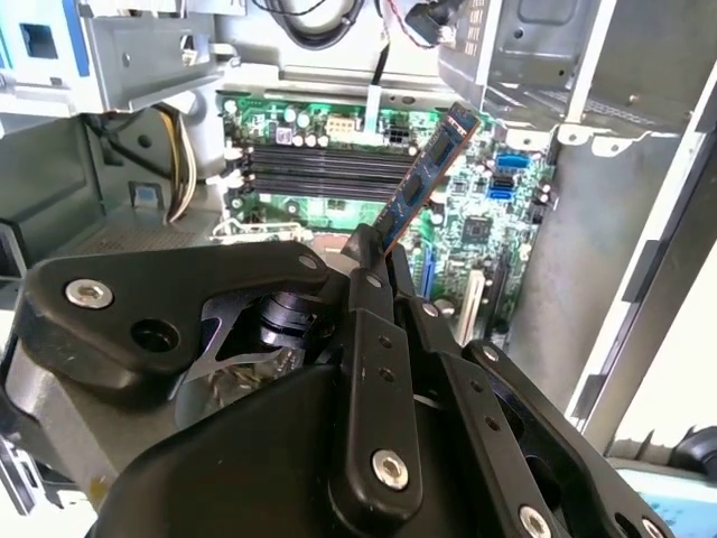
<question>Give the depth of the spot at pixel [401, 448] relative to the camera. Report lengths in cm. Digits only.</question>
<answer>6.7</answer>
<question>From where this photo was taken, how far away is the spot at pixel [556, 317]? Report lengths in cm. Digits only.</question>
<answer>32.0</answer>
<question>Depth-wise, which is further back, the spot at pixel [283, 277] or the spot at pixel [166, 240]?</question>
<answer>spot at pixel [166, 240]</answer>
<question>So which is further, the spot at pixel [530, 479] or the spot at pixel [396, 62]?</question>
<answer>spot at pixel [396, 62]</answer>
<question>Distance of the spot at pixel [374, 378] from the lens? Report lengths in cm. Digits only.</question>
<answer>7.9</answer>
